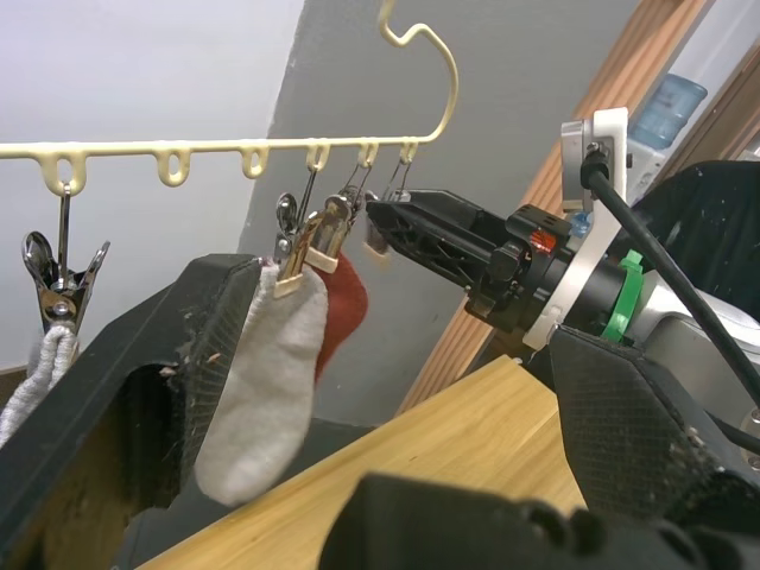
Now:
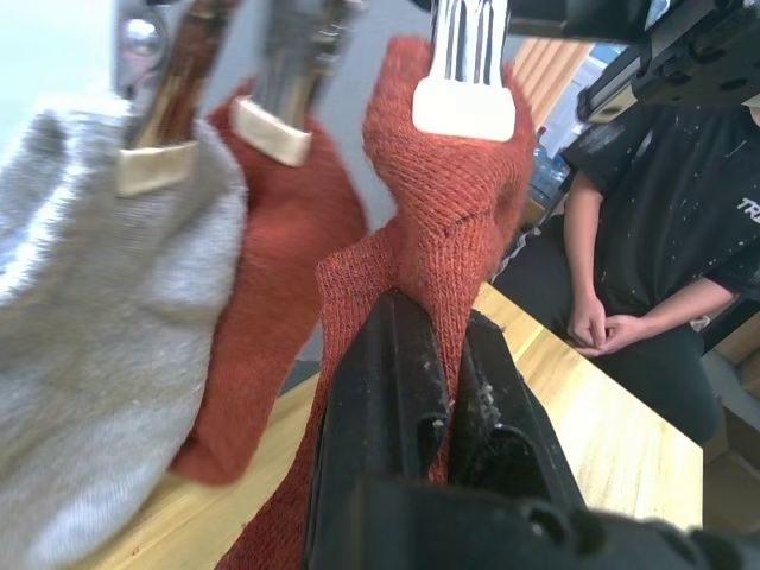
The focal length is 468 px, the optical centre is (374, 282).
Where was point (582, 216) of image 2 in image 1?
hidden
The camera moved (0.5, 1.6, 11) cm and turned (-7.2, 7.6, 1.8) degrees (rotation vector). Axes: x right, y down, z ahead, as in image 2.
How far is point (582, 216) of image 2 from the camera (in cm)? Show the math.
Same point in image 1: hidden, so can't triangulate
Depth by eye ≈ 91.0 cm
